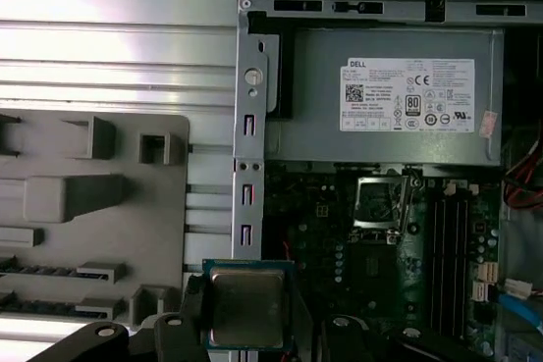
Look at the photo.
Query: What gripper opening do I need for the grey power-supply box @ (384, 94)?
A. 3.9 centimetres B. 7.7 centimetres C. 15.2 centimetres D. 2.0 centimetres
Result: B. 7.7 centimetres
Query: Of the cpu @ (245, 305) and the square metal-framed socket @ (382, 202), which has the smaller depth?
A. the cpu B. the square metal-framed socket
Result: A. the cpu
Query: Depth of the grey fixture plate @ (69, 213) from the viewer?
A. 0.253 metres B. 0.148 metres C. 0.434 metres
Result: A. 0.253 metres
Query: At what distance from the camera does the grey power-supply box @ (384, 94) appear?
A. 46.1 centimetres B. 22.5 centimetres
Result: B. 22.5 centimetres
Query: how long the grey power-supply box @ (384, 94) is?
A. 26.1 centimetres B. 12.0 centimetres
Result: B. 12.0 centimetres
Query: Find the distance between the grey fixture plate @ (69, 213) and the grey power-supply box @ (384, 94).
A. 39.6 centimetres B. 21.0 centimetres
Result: B. 21.0 centimetres
